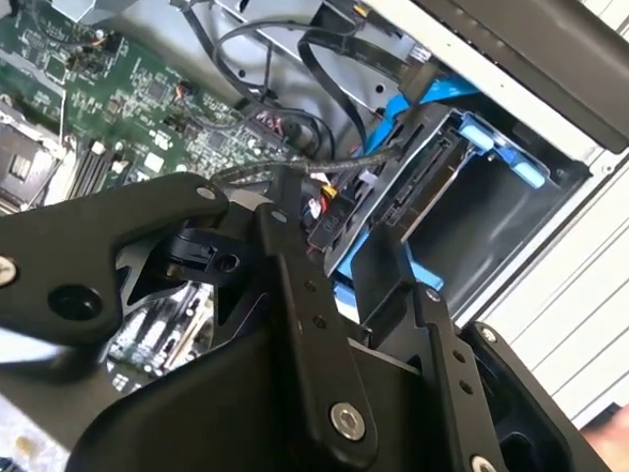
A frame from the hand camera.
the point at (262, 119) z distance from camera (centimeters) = 33.1
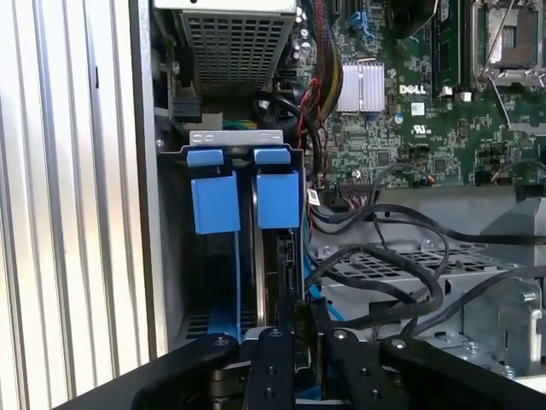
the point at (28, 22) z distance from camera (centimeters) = 27.9
